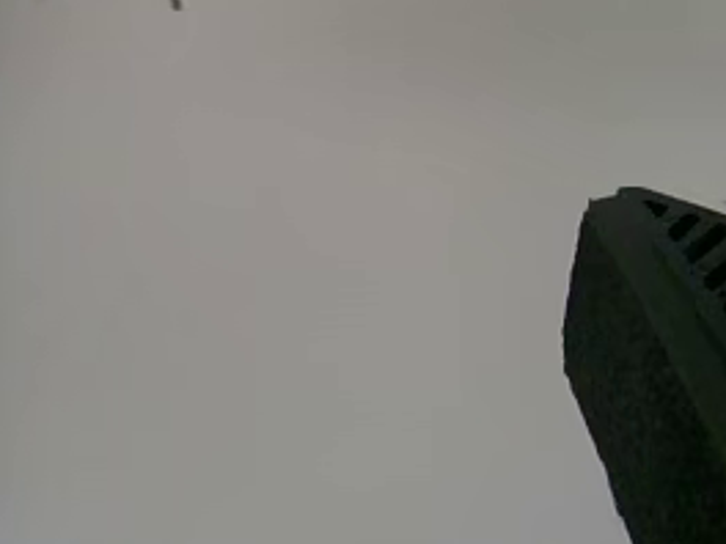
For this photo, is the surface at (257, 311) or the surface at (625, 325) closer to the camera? the surface at (625, 325)
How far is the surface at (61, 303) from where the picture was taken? ~41.0 cm
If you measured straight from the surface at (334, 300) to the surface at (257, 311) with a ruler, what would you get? ~3.1 cm
